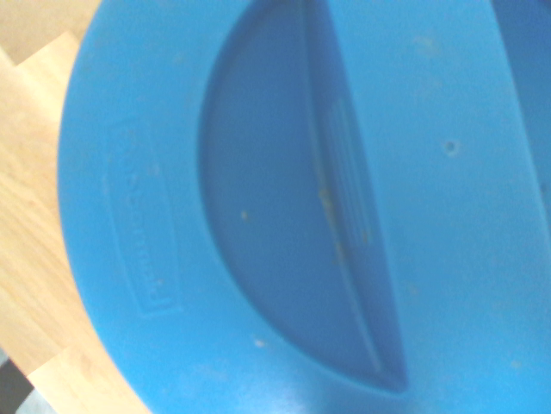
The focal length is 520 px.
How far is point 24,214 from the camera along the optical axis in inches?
16.74

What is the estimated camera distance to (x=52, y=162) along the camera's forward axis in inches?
16.58

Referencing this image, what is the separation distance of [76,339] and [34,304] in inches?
1.77

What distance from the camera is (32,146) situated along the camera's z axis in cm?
41.7

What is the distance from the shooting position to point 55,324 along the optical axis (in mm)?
448

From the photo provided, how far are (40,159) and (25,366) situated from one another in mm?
174

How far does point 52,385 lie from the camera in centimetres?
44.9

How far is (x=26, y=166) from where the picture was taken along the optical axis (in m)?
0.419

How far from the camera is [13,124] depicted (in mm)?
413

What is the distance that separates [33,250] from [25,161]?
73 mm

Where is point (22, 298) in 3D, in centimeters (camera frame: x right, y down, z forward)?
(-20.8, 7.5, 43.5)

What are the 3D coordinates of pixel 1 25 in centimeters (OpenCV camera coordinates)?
(-21.0, -14.0, 40.4)

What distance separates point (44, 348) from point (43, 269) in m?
0.069

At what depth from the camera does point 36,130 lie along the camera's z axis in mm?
416

